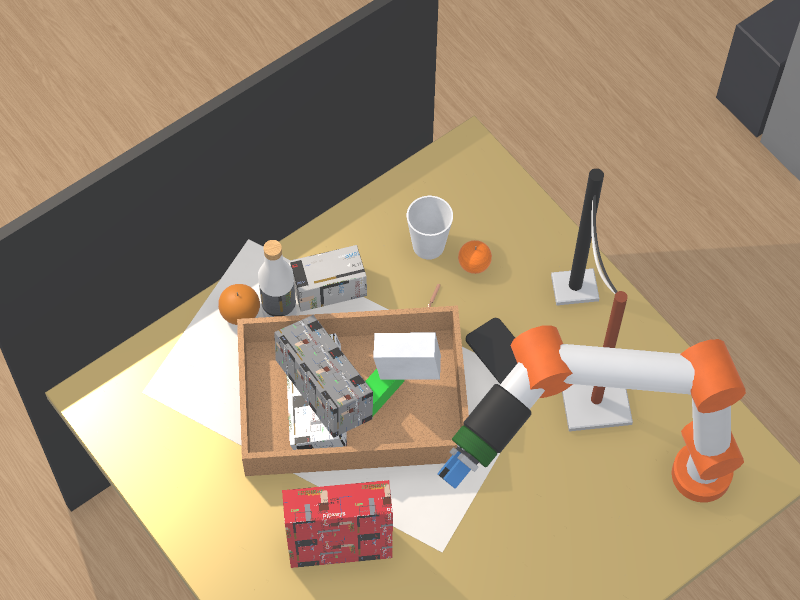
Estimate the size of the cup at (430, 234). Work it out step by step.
Actual size ≈ 11.2 cm
Endpoints: (430, 196), (430, 258)
Size in the image = 258 - 196 = 62 px
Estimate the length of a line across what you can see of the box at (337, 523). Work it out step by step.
Actual size ≈ 16.7 cm
Endpoints: (286, 529), (392, 518)
Size in the image = √((392 - 286)² + (529 - 518)²) = 107 px
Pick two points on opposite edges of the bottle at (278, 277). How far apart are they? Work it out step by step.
Actual size ≈ 5.7 cm
Endpoints: (258, 280), (292, 276)
Size in the image = √((292 - 258)² + (280 - 276)²) = 34 px
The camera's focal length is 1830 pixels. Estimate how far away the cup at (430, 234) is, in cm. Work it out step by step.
Distance from the camera = focal length · actual size / size in the image = 1830 · 11.2 / 62 = 330.6 cm
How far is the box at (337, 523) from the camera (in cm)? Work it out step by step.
Distance from the camera = focal length · actual size / size in the image = 1830 · 16.7 / 107 = 285.6 cm
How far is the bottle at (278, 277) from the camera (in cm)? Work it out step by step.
Distance from the camera = focal length · actual size / size in the image = 1830 · 5.7 / 34 = 306.8 cm
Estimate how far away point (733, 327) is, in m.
4.131
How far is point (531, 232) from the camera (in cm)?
330.3
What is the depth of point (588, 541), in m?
3.027
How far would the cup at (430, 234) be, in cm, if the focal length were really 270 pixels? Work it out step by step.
Distance from the camera = focal length · actual size / size in the image = 270 · 11.2 / 62 = 48.8 cm
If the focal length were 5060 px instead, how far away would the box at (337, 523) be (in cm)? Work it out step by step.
Distance from the camera = focal length · actual size / size in the image = 5060 · 16.7 / 107 = 789.7 cm
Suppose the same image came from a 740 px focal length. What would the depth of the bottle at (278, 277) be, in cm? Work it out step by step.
Distance from the camera = focal length · actual size / size in the image = 740 · 5.7 / 34 = 124.1 cm
